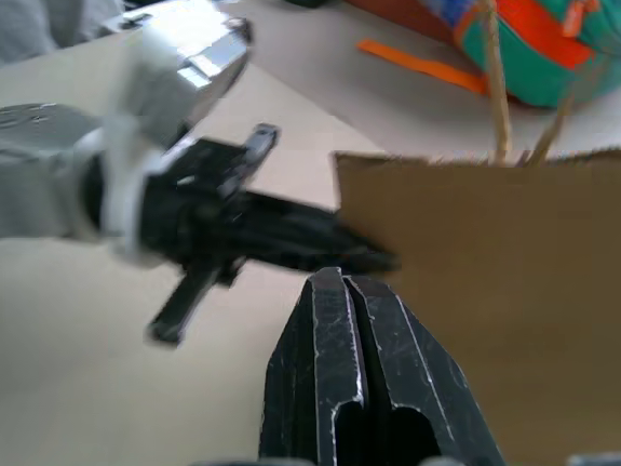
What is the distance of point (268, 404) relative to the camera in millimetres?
61

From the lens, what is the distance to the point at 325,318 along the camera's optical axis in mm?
71

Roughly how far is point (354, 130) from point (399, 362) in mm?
355

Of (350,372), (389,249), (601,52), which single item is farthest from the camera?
(601,52)

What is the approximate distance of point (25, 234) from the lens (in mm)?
203

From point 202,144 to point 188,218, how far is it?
45 millimetres

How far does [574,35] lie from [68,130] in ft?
1.29

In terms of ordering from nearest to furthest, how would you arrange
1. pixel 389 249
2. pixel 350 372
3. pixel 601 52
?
pixel 350 372 < pixel 389 249 < pixel 601 52

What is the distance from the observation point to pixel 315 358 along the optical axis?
0.06m

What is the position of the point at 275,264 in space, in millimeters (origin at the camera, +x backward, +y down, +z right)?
(-190, 14, -15)

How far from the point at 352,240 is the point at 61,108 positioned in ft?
0.52

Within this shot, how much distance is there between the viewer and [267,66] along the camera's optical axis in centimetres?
49.1

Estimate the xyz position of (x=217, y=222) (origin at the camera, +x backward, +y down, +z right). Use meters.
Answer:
(-0.184, -0.005, -0.040)

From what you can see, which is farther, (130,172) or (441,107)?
(441,107)

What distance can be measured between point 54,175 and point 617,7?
0.43 m

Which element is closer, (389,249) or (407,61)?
(389,249)

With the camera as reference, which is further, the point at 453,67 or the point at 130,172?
the point at 453,67

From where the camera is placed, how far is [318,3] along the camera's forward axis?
599 mm

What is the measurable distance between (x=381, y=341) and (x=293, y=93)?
416mm

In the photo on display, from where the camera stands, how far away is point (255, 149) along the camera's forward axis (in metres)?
0.22

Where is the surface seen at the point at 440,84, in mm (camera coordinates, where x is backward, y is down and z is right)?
(-446, -155, 136)

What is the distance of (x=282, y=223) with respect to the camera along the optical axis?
0.18 meters

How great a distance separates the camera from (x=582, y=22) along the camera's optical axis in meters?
0.35
